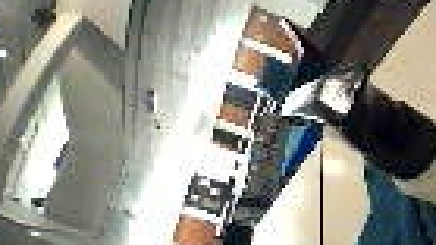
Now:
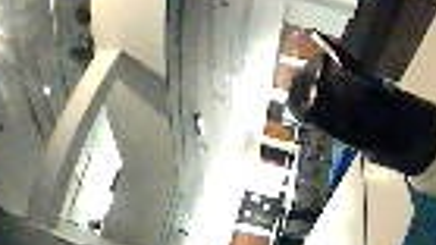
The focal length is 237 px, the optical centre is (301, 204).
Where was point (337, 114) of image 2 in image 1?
[359, 120]
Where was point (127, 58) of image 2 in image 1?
[86, 24]
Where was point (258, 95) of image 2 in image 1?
[217, 76]
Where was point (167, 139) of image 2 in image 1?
[118, 115]
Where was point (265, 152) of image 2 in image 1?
[217, 135]
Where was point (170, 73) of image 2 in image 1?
[131, 46]
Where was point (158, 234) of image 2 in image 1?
[102, 214]
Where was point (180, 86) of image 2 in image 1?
[138, 60]
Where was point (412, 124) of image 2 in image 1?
[415, 136]
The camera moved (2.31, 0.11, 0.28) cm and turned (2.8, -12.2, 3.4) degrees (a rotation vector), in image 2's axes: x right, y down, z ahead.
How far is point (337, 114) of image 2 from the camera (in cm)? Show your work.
Same point in image 1: (359, 120)
Lens distortion: small
Without the rotation = (359, 120) rotated by (-2.8, 12.2, -3.4) degrees = (409, 122)
Shift in x = 409 - 337 = 72 px
Pixels from centre = 409 - 301 = 108 px
Depth = (focal length * move right - pixels from centre * move ahead) / shift = (237 * 2.31 - 108 * 0.28) / 72 = (547.47 - 30.24) / 72 = 517.23 / 72 = 7.2 cm
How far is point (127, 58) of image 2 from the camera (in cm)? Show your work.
Same point in image 1: (86, 24)
Lens distortion: too large to triangulate
Depth by eye: about 266.1 cm
